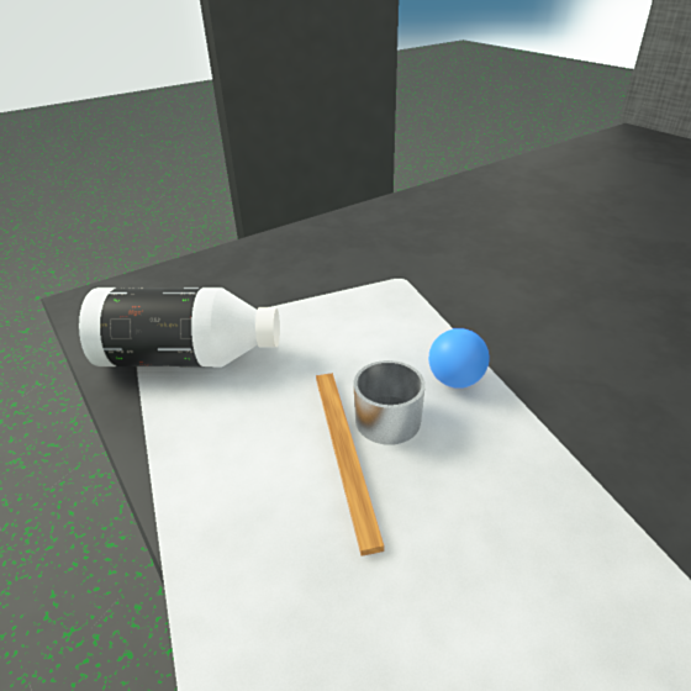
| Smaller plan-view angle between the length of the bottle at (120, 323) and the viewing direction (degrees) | 87 |
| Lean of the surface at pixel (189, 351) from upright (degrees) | 0 |
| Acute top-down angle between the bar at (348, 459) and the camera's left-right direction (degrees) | 78 |
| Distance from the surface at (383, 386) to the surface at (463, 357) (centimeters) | 5.9 |
